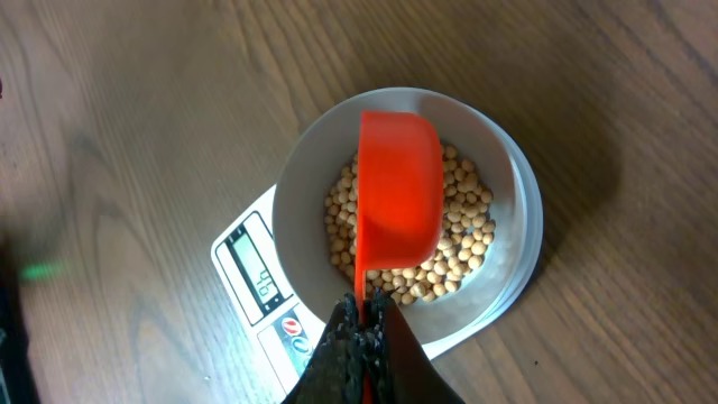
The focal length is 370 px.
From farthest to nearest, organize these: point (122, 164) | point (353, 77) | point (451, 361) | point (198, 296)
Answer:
point (122, 164) > point (198, 296) > point (353, 77) > point (451, 361)

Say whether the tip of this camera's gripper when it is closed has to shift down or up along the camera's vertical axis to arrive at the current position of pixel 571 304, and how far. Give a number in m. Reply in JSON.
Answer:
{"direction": "down", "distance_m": 0.025}

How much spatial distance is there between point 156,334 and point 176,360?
0.031 meters

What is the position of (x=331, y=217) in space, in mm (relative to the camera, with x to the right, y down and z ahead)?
(-14, 10, 217)

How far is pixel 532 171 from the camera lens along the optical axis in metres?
0.223

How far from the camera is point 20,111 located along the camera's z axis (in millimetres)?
431

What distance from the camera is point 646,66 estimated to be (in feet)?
0.681

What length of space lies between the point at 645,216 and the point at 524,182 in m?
0.080

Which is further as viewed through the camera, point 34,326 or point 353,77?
point 34,326

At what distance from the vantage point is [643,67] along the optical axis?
0.682 ft

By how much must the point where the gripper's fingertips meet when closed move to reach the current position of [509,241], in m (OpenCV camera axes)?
(0.074, -0.015, 0.079)

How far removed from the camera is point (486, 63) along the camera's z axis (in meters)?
0.240

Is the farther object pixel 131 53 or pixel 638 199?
pixel 131 53

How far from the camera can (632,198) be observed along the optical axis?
8.00 inches

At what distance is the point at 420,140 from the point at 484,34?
170 millimetres

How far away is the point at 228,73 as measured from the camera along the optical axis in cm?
32.0

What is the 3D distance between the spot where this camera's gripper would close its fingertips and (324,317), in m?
0.084

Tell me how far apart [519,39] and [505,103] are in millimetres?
43

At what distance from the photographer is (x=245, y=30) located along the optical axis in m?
0.318

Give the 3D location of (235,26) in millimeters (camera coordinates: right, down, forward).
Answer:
(-107, -155, 323)

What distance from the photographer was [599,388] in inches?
7.84

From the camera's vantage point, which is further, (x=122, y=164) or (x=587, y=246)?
(x=122, y=164)

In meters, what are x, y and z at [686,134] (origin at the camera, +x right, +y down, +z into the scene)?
(0.181, -0.036, 0.197)

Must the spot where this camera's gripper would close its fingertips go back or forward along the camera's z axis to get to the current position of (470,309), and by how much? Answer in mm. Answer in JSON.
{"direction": "forward", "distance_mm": 69}

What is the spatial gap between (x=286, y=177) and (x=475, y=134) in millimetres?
96

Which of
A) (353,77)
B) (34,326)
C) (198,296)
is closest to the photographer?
(353,77)

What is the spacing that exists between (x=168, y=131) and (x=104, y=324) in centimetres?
19.3
